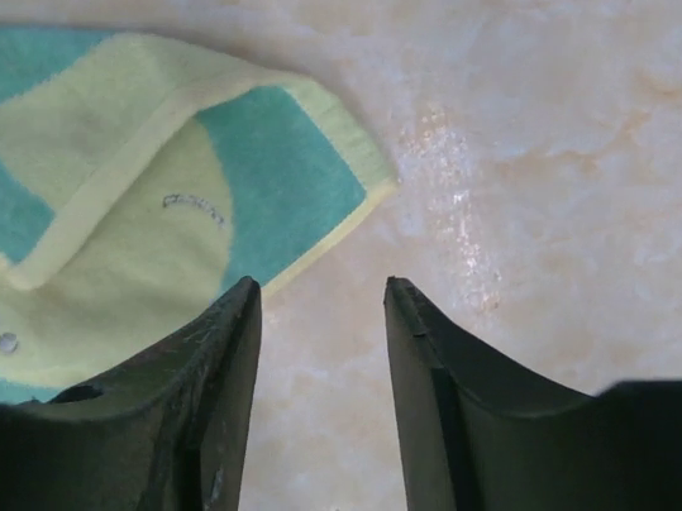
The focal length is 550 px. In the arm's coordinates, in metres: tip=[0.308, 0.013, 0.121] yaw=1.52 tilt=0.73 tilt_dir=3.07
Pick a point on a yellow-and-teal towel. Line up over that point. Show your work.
Yellow-and-teal towel: at (58, 175)
Going straight down, the gripper lands at: (326, 224)
Offset right in the picture ≈ -0.120 m
Offset up in the picture ≈ 0.023 m
Picture right, in the arm's axes = (cos(yaw), sin(yaw)) = (cos(1.52), sin(1.52)) = (0.051, 0.999)
Picture up, in the arm's axes = (-sin(yaw), cos(yaw)) = (-0.999, 0.051)
Move = offset right × picture right + offset up × picture up = -0.120 × (0.051, 0.999) + 0.023 × (-0.999, 0.051) = (-0.029, -0.119) m
Target = tip + move = (0.308, 0.013) + (-0.029, -0.119) = (0.279, -0.106) m
Length of the move = √((-0.029)² + (-0.119)²) = 0.122 m
Lined up before the move (within 0.02 m)? 0.122 ≥ 0.02, so no
